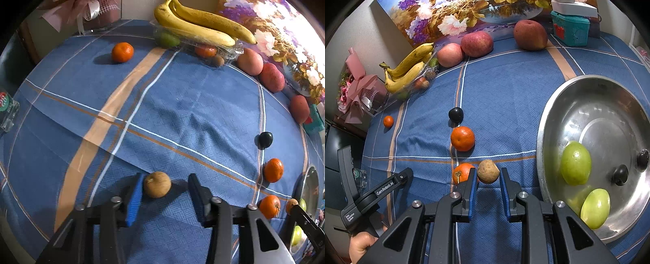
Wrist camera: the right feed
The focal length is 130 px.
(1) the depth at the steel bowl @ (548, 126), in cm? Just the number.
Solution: 13.2
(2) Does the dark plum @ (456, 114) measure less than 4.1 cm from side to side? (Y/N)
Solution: Y
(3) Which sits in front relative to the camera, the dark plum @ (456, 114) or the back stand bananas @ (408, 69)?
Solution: dark plum
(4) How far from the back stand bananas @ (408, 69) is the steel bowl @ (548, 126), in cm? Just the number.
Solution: 38.3
